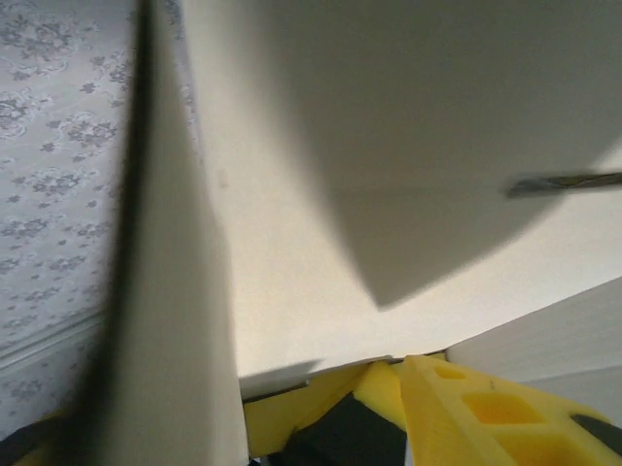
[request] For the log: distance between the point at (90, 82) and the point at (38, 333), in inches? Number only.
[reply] 21.9
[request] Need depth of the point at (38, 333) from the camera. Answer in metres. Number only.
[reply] 0.702
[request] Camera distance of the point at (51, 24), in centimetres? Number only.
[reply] 31.5
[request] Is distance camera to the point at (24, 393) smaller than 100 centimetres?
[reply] Yep.
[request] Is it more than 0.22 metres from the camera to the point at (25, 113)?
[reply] Yep.
